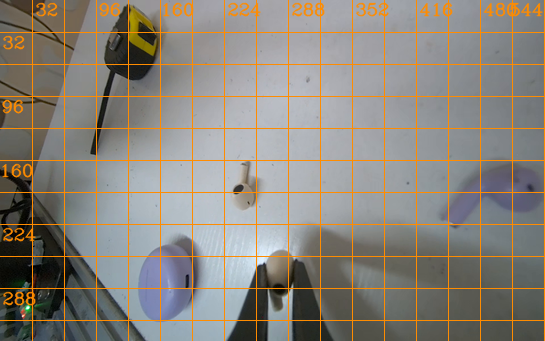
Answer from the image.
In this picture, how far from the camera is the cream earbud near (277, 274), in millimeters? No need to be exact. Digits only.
87

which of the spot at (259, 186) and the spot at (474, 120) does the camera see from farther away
spot at (259, 186)

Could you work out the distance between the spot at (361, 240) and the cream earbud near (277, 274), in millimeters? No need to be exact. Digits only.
47

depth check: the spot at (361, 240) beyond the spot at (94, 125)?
No.

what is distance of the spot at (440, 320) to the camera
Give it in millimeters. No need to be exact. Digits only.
82

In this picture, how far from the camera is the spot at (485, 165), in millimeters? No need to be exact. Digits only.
83

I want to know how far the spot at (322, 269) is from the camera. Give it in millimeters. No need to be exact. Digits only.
107

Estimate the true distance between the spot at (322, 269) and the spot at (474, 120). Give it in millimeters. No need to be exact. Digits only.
100

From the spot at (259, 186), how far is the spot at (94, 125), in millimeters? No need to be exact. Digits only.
334

